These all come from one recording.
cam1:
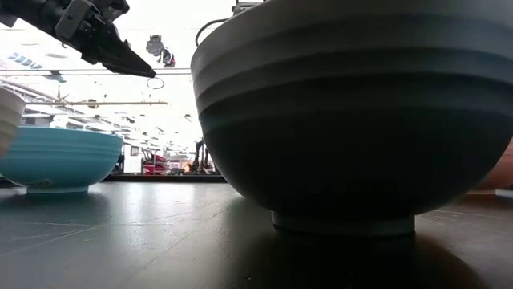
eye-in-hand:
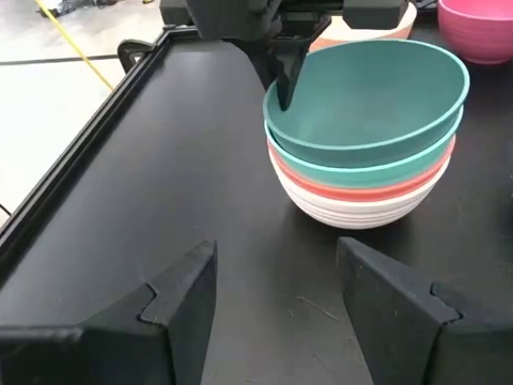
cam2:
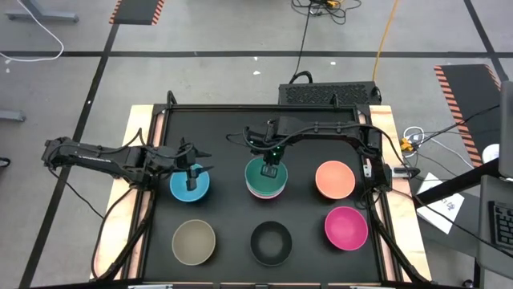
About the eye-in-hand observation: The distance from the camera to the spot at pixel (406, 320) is 6.9 cm.
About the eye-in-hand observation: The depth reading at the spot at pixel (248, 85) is 53.0 cm.
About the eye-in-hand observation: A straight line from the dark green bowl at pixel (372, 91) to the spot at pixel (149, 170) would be 27.5 cm long.
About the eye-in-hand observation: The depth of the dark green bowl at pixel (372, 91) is 33.1 cm.
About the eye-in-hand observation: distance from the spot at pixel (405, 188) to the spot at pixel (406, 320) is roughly 19.3 cm
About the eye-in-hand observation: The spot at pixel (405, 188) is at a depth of 24.5 cm.
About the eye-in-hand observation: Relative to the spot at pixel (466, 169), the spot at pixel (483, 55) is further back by 9.5 cm.
